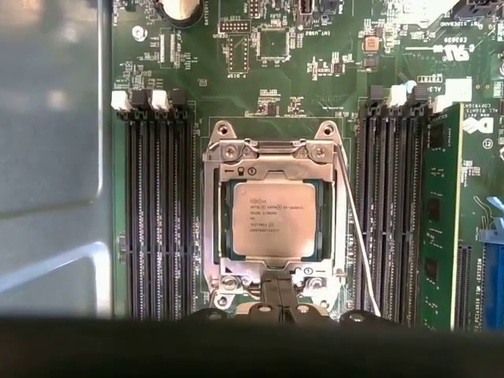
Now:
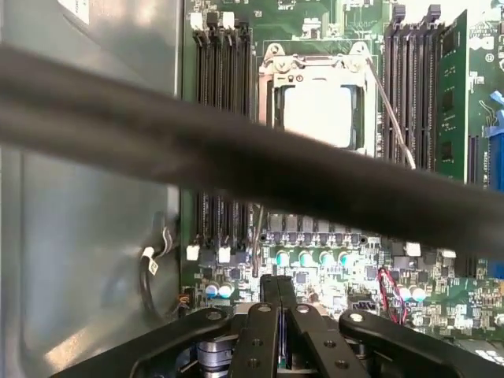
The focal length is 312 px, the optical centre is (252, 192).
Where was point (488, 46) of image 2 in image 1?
[486, 130]
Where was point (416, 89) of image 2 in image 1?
[397, 183]
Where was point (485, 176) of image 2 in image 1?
[478, 288]
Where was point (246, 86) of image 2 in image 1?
[187, 175]
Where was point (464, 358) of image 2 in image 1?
on the gripper
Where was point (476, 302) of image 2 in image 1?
out of view
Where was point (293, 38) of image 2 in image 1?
[246, 114]
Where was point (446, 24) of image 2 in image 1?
[434, 110]
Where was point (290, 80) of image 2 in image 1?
[241, 173]
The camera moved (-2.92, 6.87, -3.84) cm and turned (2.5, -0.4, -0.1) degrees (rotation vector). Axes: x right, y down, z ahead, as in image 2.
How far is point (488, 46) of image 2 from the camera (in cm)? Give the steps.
Same point in image 1: (486, 130)
Lens distortion: small
With the camera's turn undone = (486, 130) rotated by (-2.5, 0.4, 0.1) degrees = (488, 144)
Shift in y = 144 - 46 = 98 px
Pixels from centre = 144 - 192 = -48 px
Depth = (focal length * move down - pixels from centre * move ahead) / shift = (312 * 6.87 - (-48) * (-3.84)) / 98 = (2143.44 - 184.32) / 98 = 1959.12 / 98 = 20.0 cm
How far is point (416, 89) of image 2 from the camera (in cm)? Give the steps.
Same point in image 1: (397, 183)
Lens distortion: small
With the camera's turn undone = (397, 183) rotated by (-2.5, 0.4, 0.1) degrees = (400, 197)
Shift in y = 197 - 89 = 108 px
Pixels from centre = 197 - 192 = 5 px
Depth = (focal length * move down - pixels from centre * move ahead) / shift = (312 * 6.87 - 5 * (-3.84)) / 108 = (2143.44 - (-19.2)) / 108 = 2162.64 / 108 = 20.0 cm
